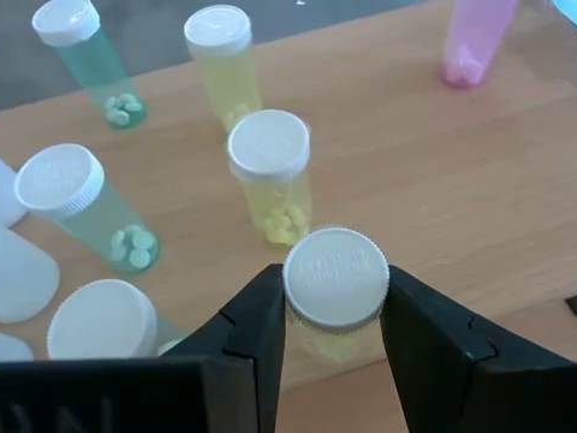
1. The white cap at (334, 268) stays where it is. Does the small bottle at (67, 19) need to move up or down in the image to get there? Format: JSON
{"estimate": "down"}
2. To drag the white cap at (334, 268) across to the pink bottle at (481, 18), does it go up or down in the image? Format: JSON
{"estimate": "up"}
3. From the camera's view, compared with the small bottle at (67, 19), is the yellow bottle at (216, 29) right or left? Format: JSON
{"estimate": "right"}
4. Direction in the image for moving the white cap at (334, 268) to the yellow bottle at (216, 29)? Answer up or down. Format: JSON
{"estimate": "up"}
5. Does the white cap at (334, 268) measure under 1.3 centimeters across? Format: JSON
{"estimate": false}
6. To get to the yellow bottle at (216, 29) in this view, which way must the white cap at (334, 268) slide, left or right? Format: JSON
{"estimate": "left"}
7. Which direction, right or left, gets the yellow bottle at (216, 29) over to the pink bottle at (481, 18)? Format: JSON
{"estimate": "right"}
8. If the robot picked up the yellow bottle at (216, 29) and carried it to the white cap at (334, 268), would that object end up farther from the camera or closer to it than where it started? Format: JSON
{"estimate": "closer"}
